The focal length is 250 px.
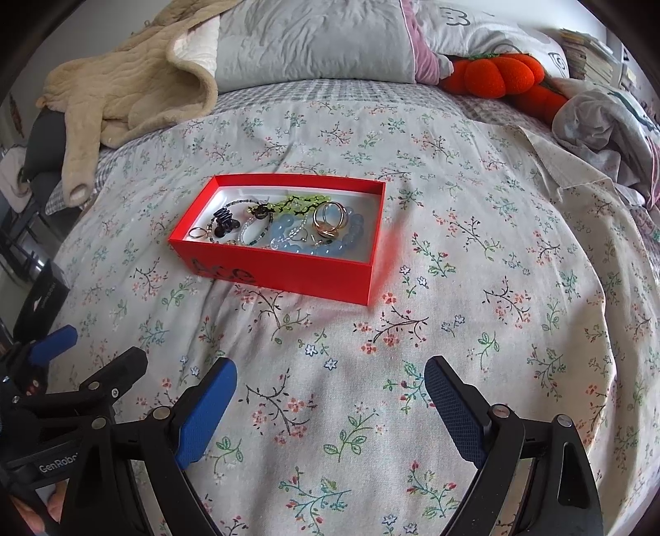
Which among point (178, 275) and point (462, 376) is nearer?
point (462, 376)

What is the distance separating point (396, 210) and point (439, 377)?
0.209 m

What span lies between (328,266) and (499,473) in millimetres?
149

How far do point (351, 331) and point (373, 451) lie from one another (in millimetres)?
93

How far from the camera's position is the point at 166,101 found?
1.636 feet

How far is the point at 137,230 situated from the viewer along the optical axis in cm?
29.1

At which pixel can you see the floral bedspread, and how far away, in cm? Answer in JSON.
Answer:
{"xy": [474, 289], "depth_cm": 20.5}

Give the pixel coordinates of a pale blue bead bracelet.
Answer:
(352, 233)

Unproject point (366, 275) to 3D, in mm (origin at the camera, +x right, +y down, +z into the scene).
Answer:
(24, -10, 170)

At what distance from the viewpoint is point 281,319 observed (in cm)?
20.6

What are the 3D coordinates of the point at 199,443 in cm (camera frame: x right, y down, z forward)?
(-4.5, 5.2, 6.8)

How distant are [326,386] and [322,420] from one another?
0.025 metres

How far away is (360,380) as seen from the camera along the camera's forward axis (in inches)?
6.90

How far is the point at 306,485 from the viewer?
0.431 feet

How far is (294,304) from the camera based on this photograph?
212mm

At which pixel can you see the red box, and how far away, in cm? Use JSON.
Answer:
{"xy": [285, 270], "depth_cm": 18.8}

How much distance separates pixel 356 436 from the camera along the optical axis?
0.152 metres

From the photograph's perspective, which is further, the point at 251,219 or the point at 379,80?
the point at 379,80

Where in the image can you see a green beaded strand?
(303, 203)

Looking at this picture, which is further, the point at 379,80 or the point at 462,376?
the point at 379,80

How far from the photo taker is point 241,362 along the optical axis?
18.5 cm

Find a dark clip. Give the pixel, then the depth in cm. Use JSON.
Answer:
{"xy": [225, 219], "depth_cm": 20.4}
